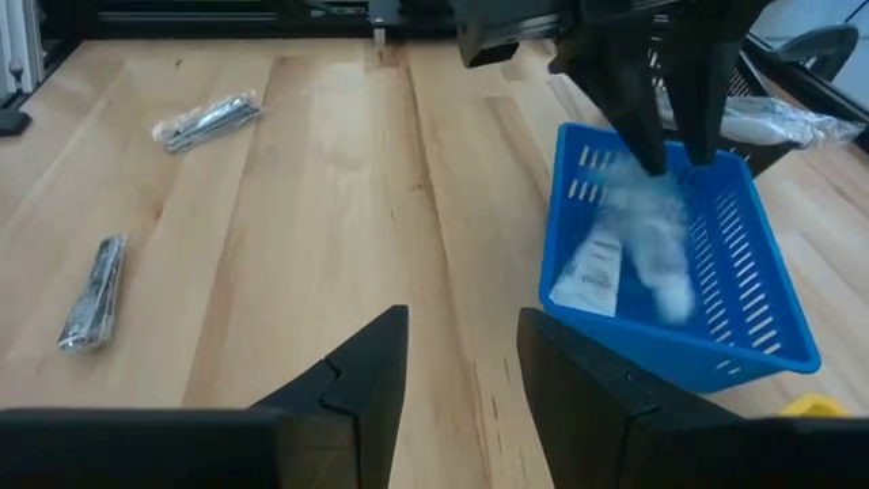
TCP to the white sachet located at (x=595, y=272) along tool axis - 13.6 centimetres
lateral correction for the white sachet located at (x=595, y=272) - 8.4 centimetres right
